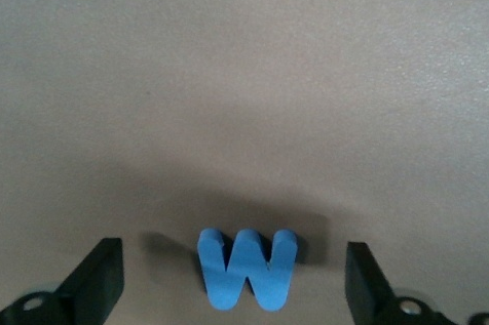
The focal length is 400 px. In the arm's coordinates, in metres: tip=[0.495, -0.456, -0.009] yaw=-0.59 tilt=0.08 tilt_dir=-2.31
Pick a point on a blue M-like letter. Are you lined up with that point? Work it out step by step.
Blue M-like letter: pixel (269, 277)
Going straight down, the gripper lands at: (235, 262)
Offset right in the image ≈ 0.014 m
Offset up in the image ≈ -0.001 m
Image right, in the arm's axes = (cos(yaw), sin(yaw)) = (cos(-0.59), sin(-0.59)) = (0.831, -0.556)
Image up, in the arm's axes = (-sin(yaw), cos(yaw)) = (0.556, 0.831)
Move = offset right × image right + offset up × image up = 0.014 × (0.831, -0.556) + (-0.001) × (0.556, 0.831) = (0.011, -0.009) m
New position = tip + move = (0.495, -0.456) + (0.011, -0.009) = (0.506, -0.465) m
Length of the move = √(0.011² + (-0.009)²) = 0.014 m
Lined up (within 0.02 m)? 0.014 < 0.02, so yes
